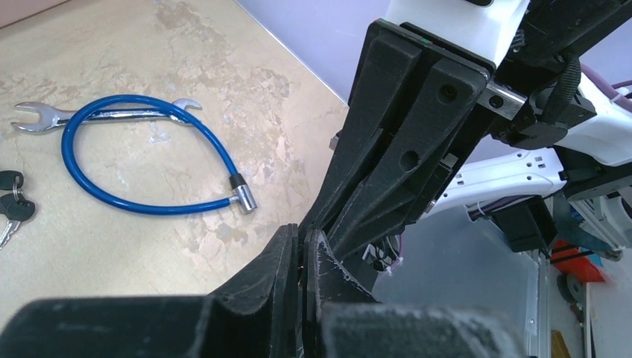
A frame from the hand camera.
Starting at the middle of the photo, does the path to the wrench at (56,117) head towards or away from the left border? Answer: towards
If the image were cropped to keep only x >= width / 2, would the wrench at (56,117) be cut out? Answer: yes
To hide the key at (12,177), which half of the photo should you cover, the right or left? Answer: left
